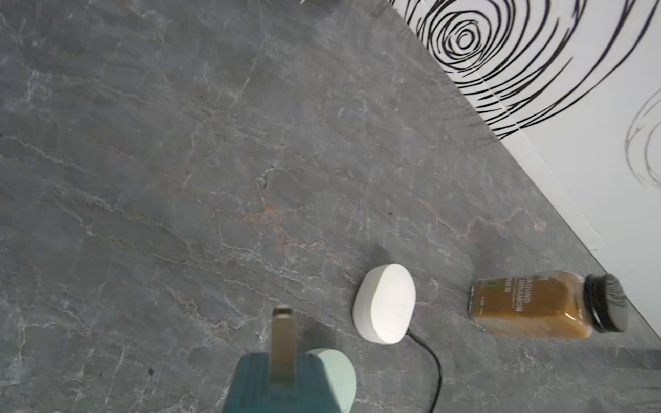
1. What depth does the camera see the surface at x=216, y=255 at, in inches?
8.3 inches from the camera.
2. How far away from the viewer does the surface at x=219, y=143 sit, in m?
0.232 metres or so.
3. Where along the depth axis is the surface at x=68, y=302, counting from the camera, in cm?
Somewhere near 15.4 centimetres.
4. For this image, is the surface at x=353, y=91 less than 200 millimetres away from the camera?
No.
